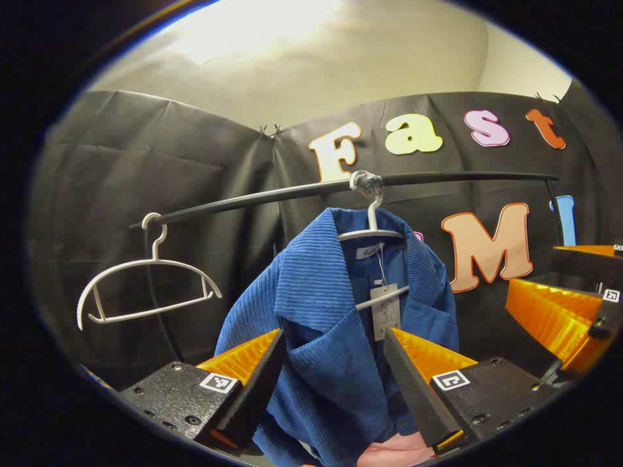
Give a pixel on the black rail, and its distance along the optical axis in m. Write "not visible" for anything that's not in the picture.
<451, 176>, 0.251 meters
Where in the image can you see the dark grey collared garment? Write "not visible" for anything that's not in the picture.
not visible
Give a pixel on the blue corduroy jacket, and its distance along the optical axis in m. Write "not visible" for anything that's not in the picture.
<321, 305>, 0.159 meters
